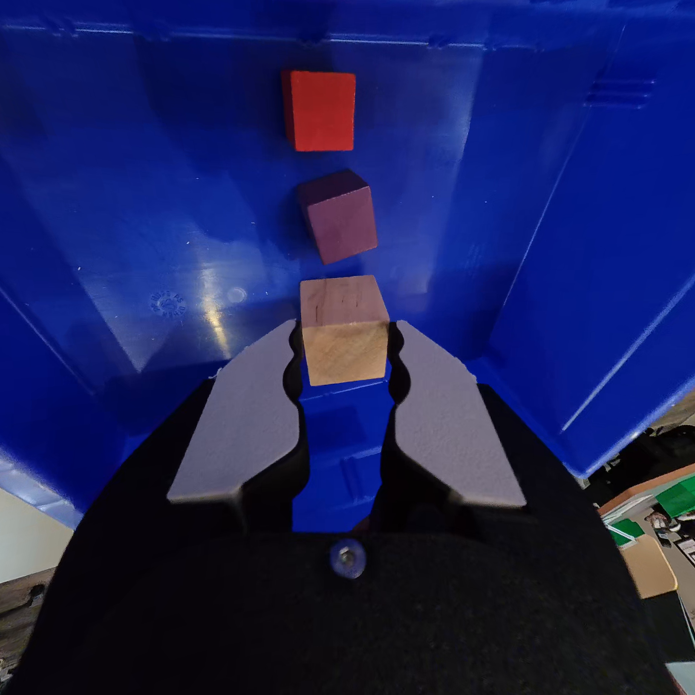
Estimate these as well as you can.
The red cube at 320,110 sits 9.7 cm from the camera.
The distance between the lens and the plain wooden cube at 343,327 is 13.0 cm.
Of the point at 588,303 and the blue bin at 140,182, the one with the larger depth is the point at 588,303.
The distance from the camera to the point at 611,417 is 16.6 cm.
